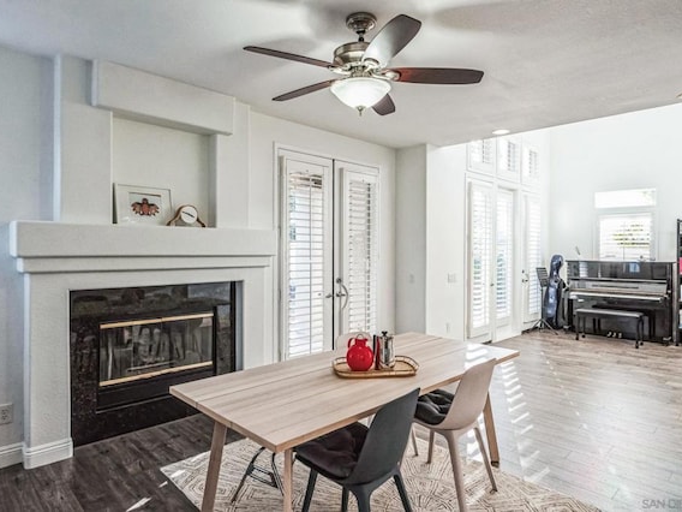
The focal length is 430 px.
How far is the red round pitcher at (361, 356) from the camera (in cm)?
227.5
